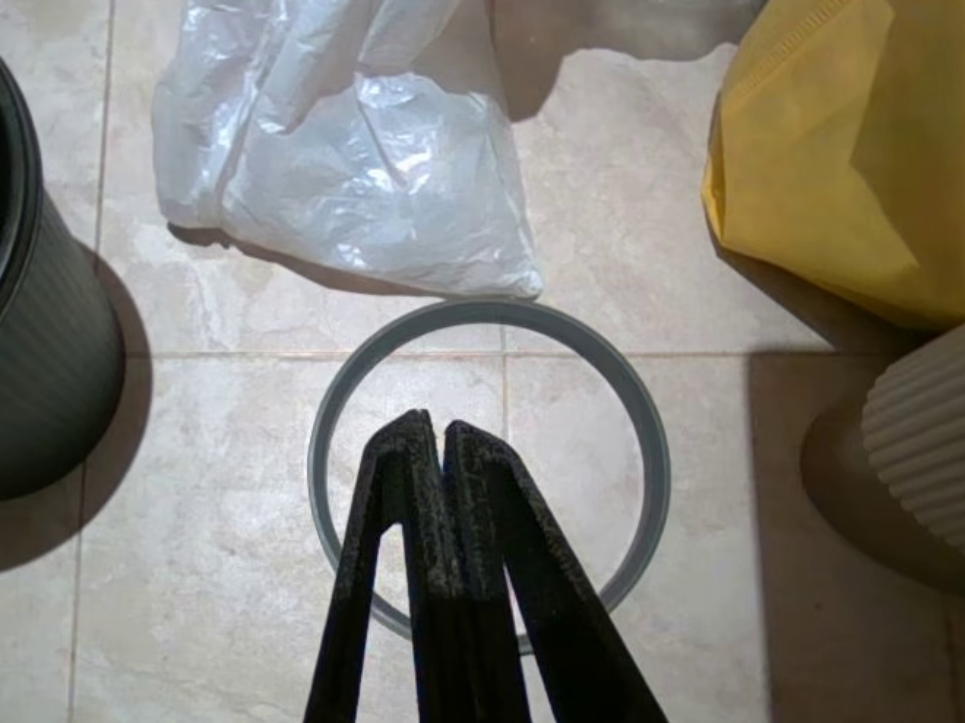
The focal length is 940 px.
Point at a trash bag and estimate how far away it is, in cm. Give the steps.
Location: (334, 130)
Edges: (154, 127), (509, 127)
Span in pixels = 509 - 154 = 355 px
Physical span: about 25.1 cm
Distance = focal length * physical span / span in pixels = 940 * 25.1 / 355 = 66.5 cm
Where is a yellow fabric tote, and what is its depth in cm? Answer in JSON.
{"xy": [956, 135], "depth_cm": 49.9}
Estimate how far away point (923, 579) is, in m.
0.644
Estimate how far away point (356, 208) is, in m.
0.635
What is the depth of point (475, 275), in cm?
65.6
